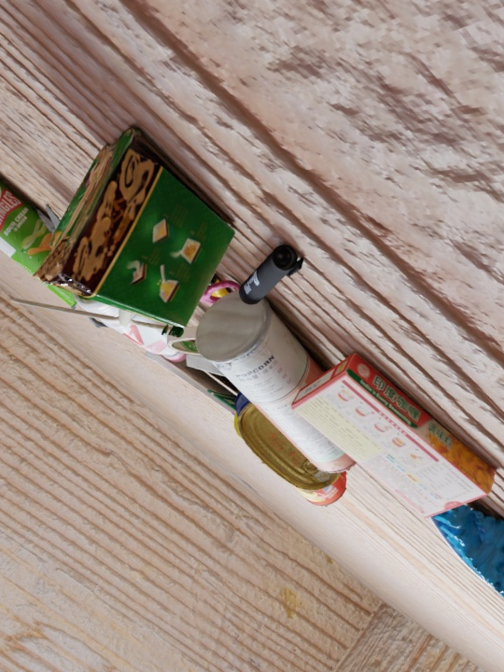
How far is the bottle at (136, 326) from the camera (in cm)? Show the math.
Opposite edges: (74, 308), (185, 353)
Actual size across the line of sight ≈ 14.4 cm
Size in the image = √((185 − 74)² + (353 − 308)²) = 120 px
Focal length ≈ 860 px
Distance from the camera = focal length × actual size / size in the image = 860 × 14.4 / 120 = 103.2 cm
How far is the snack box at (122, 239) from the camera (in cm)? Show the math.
Opposite edges: (135, 127), (50, 284)
Actual size across the line of sight ≈ 12.9 cm
Size in the image = √((135 − 50)² + (284 − 127)²) = 179 px
Distance from the camera = focal length × actual size / size in the image = 860 × 12.9 / 179 = 62.0 cm
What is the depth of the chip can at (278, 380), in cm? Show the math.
Opposite edges: (201, 317), (353, 466)
Actual size across the line of sight ≈ 19.2 cm
Size in the image = √((353 − 201)² + (466 − 317)²) = 213 px
Distance from the camera = focal length × actual size / size in the image = 860 × 19.2 / 213 = 77.5 cm
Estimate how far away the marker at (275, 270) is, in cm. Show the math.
Opposite edges: (296, 249), (243, 302)
Actual size across the line of sight ≈ 5.4 cm
Size in the image = √((296 − 243)² + (302 − 249)²) = 75 px
Distance from the camera = focal length × actual size / size in the image = 860 × 5.4 / 75 = 61.9 cm
